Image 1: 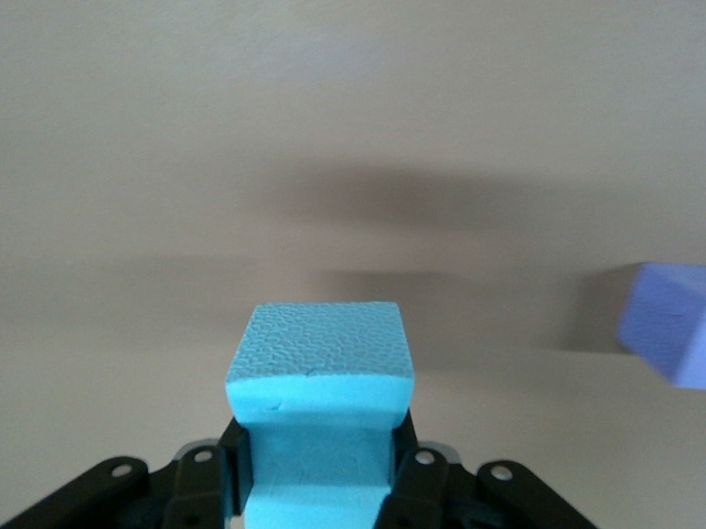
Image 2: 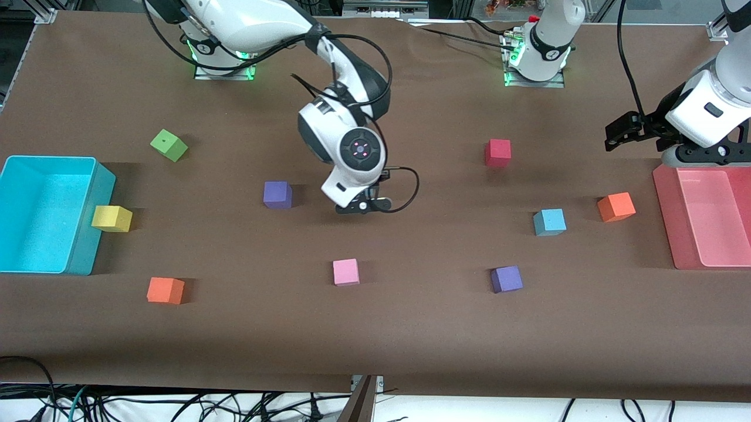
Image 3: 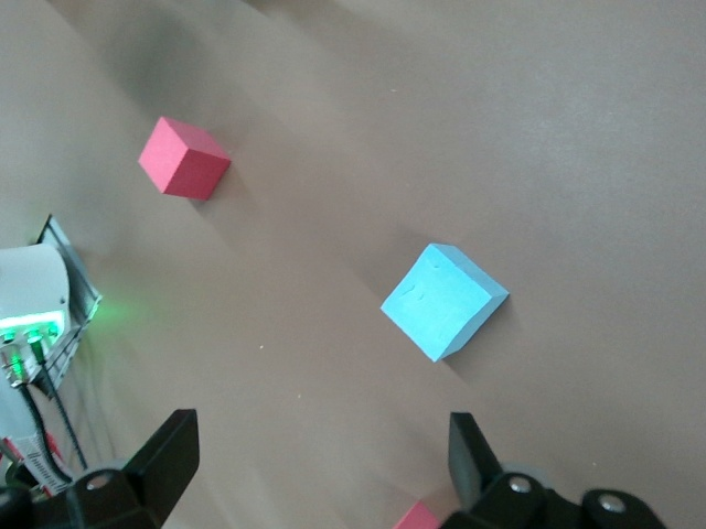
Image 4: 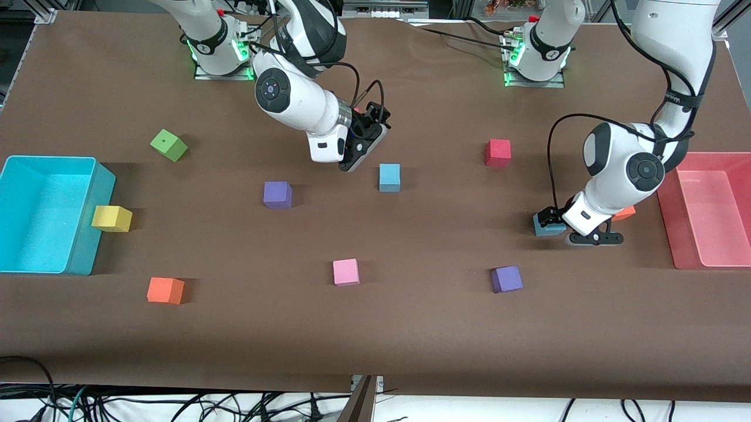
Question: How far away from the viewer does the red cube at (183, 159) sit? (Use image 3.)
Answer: roughly 44.2 cm

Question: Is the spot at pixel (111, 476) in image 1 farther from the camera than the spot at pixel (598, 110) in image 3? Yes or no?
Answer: no

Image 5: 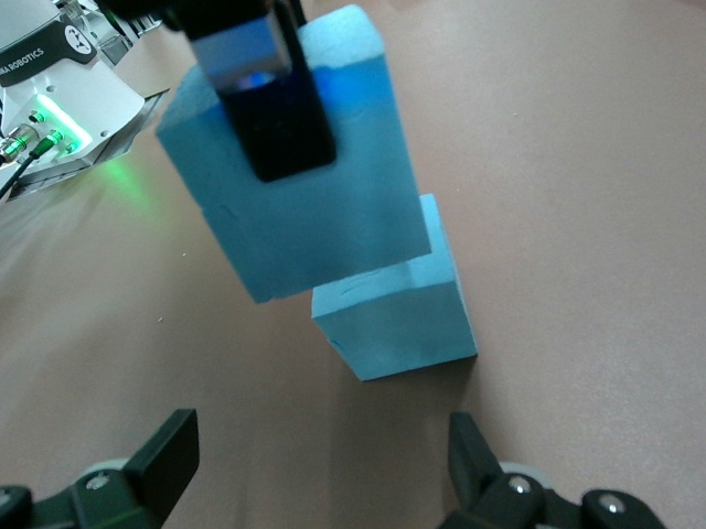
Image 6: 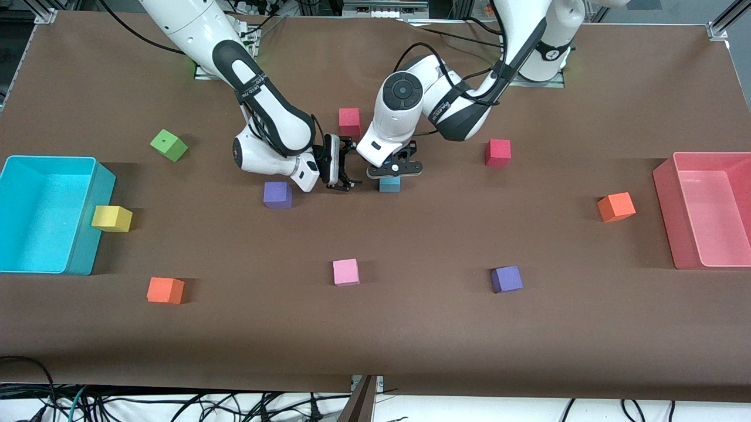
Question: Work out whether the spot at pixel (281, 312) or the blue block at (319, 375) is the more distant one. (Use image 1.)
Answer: the spot at pixel (281, 312)

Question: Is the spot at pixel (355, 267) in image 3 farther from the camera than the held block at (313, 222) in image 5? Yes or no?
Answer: yes

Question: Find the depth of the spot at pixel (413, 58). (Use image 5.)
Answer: roughly 45.0 cm

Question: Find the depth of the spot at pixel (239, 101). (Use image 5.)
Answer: roughly 9.8 cm

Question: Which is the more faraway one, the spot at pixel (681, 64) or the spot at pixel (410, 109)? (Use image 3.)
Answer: the spot at pixel (410, 109)

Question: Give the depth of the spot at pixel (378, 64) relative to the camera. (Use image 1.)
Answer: roughly 24.0 cm

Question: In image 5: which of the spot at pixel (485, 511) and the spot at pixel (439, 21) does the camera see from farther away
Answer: the spot at pixel (439, 21)

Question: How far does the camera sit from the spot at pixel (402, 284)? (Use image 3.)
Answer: roughly 31.6 cm

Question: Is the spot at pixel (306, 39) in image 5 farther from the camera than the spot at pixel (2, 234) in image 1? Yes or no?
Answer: no

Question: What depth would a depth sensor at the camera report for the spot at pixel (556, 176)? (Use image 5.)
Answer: roughly 26.7 cm

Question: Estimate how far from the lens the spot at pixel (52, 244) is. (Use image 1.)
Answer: roughly 27.4 cm

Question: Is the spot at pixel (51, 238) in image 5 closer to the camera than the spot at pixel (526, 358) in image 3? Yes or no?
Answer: no

